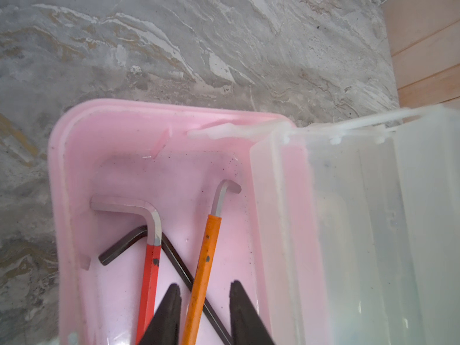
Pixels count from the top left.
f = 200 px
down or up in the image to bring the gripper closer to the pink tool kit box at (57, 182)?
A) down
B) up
B) up
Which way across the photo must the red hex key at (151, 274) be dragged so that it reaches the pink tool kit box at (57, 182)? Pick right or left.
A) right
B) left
B) left
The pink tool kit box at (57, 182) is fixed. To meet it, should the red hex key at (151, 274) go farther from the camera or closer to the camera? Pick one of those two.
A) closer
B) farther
A) closer
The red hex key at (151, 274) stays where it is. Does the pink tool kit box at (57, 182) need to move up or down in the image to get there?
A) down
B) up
A) down
